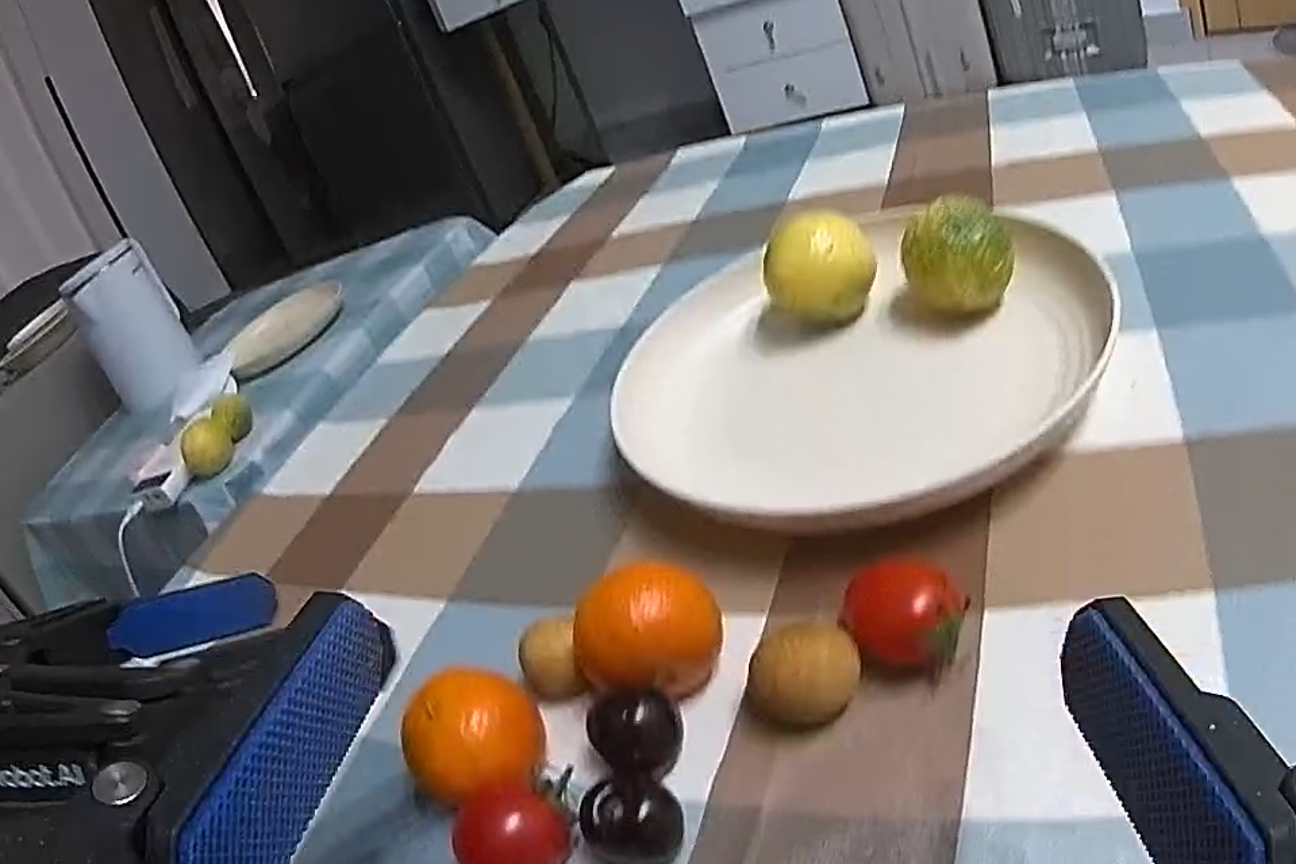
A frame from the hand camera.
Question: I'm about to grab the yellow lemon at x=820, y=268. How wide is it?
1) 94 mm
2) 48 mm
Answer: 2) 48 mm

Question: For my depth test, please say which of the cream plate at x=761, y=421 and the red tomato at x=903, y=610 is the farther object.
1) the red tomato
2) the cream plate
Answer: 2) the cream plate

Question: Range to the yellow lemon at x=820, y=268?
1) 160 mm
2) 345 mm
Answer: 2) 345 mm

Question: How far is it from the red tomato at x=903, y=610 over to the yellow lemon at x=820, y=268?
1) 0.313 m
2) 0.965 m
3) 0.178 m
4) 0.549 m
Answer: 3) 0.178 m

